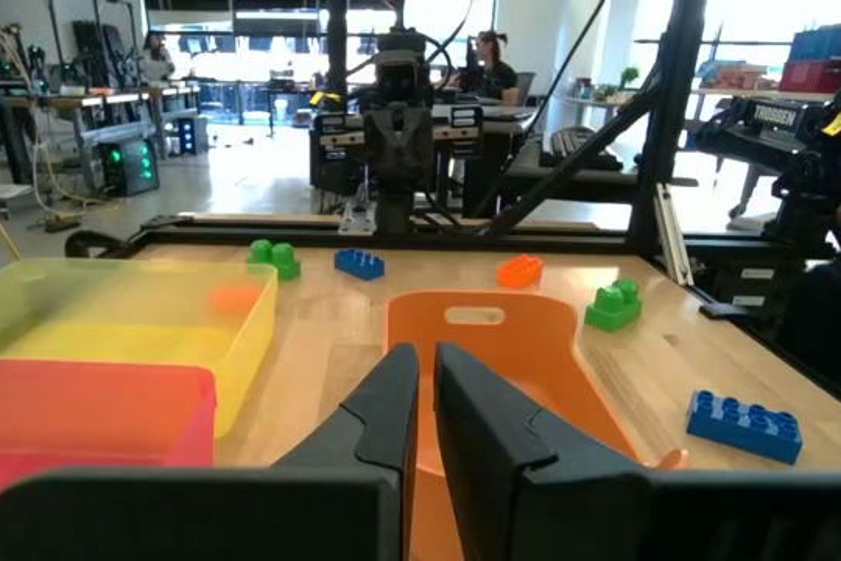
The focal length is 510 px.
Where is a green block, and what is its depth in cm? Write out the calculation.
Position in the image: (612, 312)
Edges: (587, 305), (640, 305)
Apparent span = 640 - 587 = 53 px
Physical span ≈ 5.8 cm
Depth = focal length · physical span / apparent span = 510 · 5.8 / 53 = 55.8 cm
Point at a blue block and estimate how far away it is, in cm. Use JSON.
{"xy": [734, 423], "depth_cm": 34.7}
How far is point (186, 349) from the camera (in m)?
0.461
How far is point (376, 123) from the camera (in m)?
0.520
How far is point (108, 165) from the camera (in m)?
4.553
